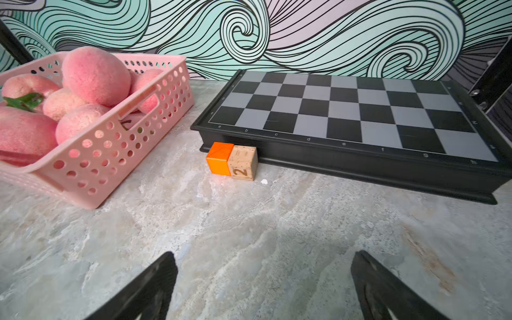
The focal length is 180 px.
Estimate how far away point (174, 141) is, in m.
0.292
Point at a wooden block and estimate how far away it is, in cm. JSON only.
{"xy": [243, 163], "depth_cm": 21.0}
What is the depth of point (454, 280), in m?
0.150
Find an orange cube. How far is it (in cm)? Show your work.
Pixel: (220, 158)
Edge pixels: (206, 157), (228, 159)
Span in pixels = sqrt((228 - 206)^2 + (159 - 157)^2) = 22 px
Physical span: about 2.8 cm
Depth = focal length * physical span / span in pixels = 180 * 2.8 / 22 = 22.9 cm
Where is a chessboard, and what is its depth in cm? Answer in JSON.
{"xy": [357, 111], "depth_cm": 23.7}
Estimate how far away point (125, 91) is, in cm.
28.0
